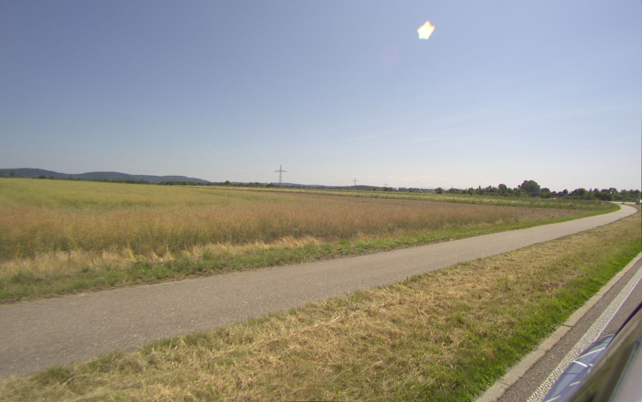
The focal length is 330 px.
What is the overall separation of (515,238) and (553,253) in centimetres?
601

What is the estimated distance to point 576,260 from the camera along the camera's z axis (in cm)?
766

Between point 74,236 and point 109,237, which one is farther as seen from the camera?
point 109,237

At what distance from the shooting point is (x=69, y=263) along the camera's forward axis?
7.08 meters

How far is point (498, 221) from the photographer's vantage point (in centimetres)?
2145

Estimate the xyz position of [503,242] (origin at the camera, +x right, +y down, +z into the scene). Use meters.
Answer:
(7.78, 1.79, 13.80)

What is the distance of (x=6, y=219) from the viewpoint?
23.2 ft

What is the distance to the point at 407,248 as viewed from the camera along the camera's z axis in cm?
1196

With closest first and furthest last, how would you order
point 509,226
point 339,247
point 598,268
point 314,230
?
1. point 598,268
2. point 339,247
3. point 314,230
4. point 509,226

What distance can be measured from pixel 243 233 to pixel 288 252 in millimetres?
1482

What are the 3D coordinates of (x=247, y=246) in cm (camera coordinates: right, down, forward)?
(-203, 139, 974)

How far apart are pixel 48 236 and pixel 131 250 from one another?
168 centimetres

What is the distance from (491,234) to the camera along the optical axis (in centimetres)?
1662

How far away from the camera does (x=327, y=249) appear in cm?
1019

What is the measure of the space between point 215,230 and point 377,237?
22.2 ft

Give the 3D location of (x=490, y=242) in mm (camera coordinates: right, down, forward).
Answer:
(7197, 1789, 13770)

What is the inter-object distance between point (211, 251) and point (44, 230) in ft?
11.8

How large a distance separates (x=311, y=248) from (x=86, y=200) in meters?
15.0

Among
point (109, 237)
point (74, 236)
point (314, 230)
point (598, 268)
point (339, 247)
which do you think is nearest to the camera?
point (598, 268)

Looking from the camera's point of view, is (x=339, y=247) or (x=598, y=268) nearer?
(x=598, y=268)

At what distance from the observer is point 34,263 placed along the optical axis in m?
6.83

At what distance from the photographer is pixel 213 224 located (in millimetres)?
9346

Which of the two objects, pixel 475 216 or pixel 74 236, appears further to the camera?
pixel 475 216
